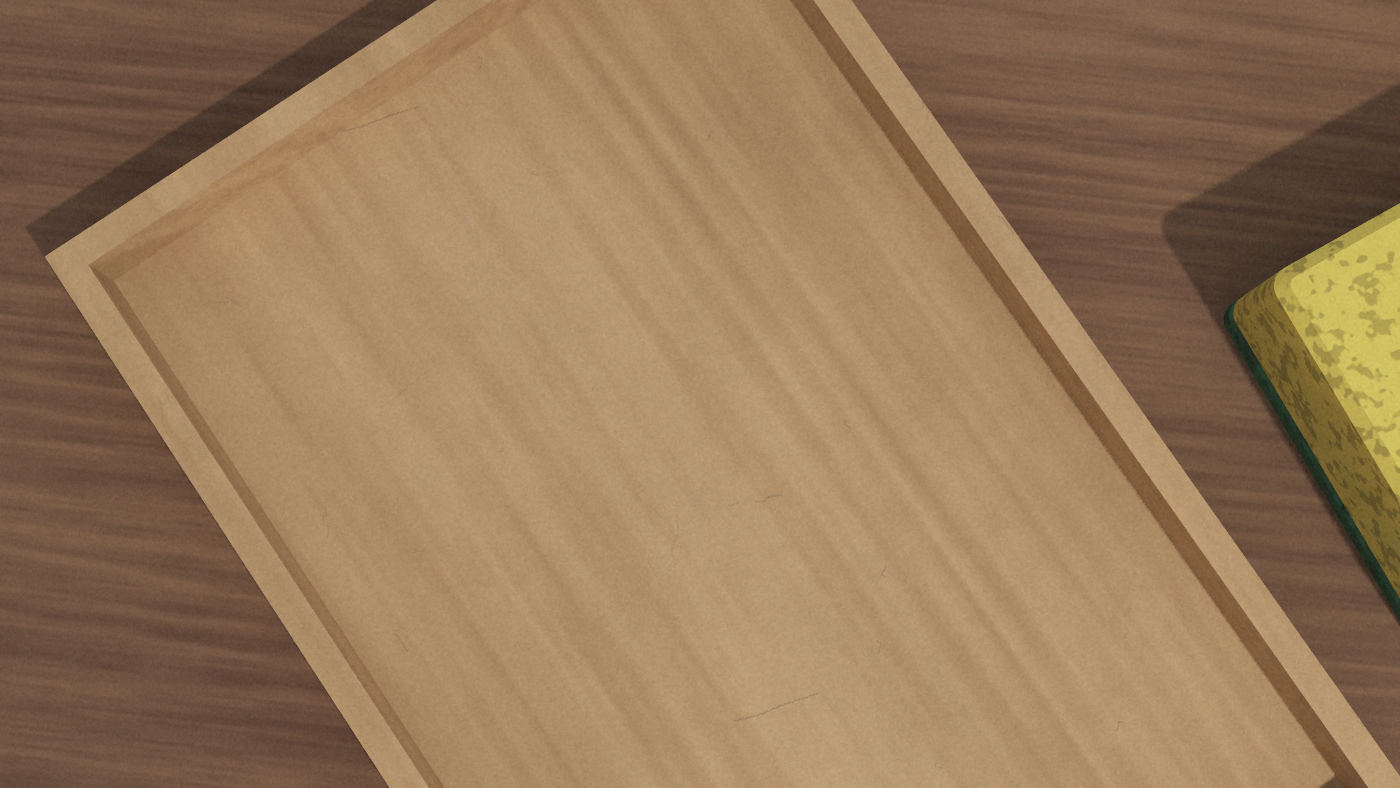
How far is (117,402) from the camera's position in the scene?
1.212ft

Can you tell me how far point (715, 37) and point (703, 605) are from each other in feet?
0.318

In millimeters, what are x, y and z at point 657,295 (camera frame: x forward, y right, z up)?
(368, -7, 17)

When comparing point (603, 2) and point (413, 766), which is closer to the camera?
point (413, 766)

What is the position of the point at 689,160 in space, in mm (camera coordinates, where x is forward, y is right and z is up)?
(371, -2, 40)

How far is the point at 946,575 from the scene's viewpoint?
14.25 inches

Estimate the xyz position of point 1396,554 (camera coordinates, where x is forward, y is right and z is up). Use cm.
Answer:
(34.6, 11.0, -2.5)

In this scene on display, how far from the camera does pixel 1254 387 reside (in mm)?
368

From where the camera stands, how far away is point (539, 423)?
14.39 inches

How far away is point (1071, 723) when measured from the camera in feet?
1.177

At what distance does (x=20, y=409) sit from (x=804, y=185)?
0.138 metres

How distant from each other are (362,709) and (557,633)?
1.40 inches

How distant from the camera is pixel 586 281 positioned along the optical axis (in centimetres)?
36.8

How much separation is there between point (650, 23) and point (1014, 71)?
6.3cm

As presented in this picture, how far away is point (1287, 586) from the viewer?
1.195 ft

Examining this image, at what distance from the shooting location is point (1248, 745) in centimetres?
35.8

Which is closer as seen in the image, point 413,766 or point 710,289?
point 413,766

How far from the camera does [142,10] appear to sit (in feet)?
1.239

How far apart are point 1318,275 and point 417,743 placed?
162mm

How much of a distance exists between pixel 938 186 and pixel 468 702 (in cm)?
11.5
